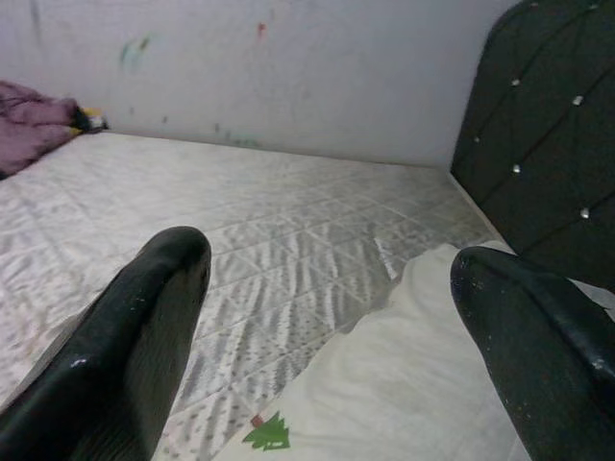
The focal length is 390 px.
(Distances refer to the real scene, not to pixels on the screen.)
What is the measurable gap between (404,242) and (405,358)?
529 millimetres

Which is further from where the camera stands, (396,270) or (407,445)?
(396,270)

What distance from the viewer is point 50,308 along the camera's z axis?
1.977 feet

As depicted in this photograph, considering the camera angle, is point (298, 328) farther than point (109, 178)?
No

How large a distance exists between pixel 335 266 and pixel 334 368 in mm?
393

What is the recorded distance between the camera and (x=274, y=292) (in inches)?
27.30

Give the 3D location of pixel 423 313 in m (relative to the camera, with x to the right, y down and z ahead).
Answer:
(0.134, 0.098, 0.458)

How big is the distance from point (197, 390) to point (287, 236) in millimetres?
417

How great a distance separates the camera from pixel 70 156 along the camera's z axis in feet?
3.70

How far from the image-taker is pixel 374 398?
1.155 feet

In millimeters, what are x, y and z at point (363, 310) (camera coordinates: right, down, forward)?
(95, 141, 680)

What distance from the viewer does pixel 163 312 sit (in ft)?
0.24

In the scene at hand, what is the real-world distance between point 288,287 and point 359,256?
0.619 ft

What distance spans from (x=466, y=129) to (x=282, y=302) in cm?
88.6

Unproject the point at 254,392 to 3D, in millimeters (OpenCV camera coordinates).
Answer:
(-72, 214, 513)

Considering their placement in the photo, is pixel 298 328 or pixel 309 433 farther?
pixel 298 328

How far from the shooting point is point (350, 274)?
769 millimetres

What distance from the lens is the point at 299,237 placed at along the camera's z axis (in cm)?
86.8

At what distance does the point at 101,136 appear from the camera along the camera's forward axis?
4.250ft

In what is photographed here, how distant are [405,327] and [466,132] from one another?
0.97 meters

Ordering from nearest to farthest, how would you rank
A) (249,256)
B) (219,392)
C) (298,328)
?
(219,392) → (298,328) → (249,256)

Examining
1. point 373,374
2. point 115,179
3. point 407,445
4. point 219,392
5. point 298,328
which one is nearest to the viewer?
point 407,445

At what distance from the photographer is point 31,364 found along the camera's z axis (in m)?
0.51
